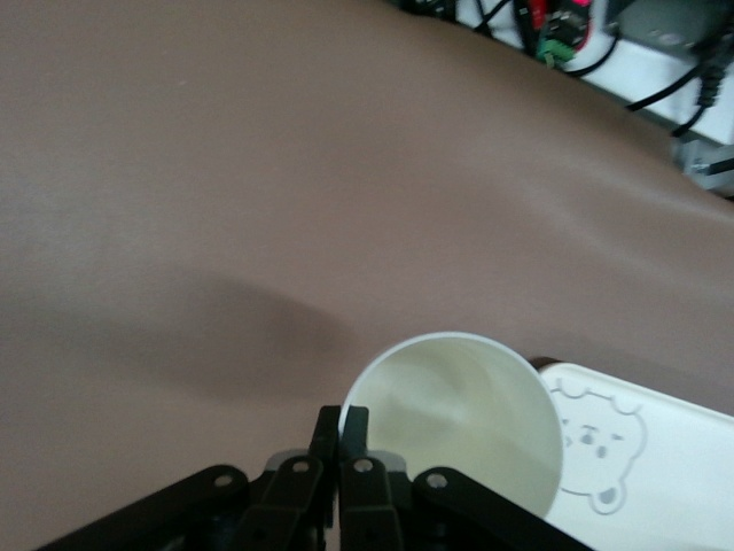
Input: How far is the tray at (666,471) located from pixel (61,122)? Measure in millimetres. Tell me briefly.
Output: About 499 mm, straight-line.
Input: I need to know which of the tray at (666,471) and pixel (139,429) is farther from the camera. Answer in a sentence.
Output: It would be the tray at (666,471).
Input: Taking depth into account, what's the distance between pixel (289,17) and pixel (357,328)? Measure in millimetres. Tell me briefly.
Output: About 215 mm, straight-line.
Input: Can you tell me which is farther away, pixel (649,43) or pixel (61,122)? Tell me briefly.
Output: Pixel (649,43), I'd say.
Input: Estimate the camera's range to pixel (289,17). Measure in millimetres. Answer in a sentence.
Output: Its depth is about 298 mm.
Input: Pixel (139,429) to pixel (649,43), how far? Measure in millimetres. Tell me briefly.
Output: Approximately 463 mm.
